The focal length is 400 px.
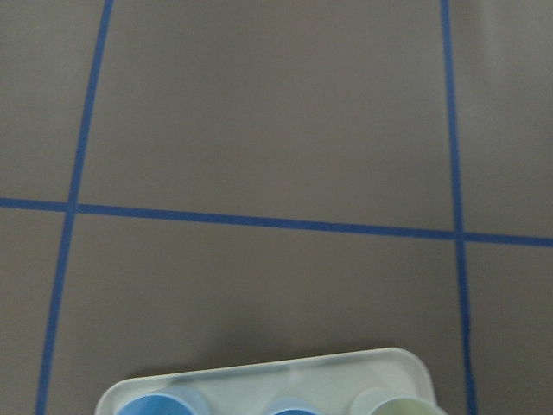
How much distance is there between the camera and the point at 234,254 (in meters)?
0.38

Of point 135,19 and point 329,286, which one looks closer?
point 329,286

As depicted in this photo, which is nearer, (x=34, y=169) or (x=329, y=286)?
(x=329, y=286)

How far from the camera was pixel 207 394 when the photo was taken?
361 millimetres

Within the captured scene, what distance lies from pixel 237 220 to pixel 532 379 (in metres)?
0.30

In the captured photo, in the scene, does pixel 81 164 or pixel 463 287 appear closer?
pixel 463 287

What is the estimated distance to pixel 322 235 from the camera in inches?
15.05

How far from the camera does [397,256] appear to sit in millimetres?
376

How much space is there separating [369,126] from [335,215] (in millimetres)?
95

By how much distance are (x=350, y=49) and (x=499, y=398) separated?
357mm

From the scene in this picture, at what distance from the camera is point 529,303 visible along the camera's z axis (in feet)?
1.20

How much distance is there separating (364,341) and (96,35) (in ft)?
1.35

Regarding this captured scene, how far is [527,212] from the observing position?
377 millimetres

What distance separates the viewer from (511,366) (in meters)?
0.36

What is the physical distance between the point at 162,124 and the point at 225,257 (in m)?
0.15

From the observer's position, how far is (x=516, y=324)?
362 mm

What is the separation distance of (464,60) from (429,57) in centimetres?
3.4

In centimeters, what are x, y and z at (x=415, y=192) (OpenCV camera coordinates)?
(13.2, -1.7, 38.5)

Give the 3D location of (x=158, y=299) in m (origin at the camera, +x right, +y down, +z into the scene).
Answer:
(-0.112, 0.085, 0.379)

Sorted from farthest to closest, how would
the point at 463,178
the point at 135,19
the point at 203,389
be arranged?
the point at 135,19, the point at 463,178, the point at 203,389

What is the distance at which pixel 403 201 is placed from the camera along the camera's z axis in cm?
38.4

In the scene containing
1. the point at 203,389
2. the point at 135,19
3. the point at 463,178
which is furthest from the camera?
the point at 135,19

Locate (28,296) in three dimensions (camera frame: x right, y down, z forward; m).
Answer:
(-0.238, 0.083, 0.384)
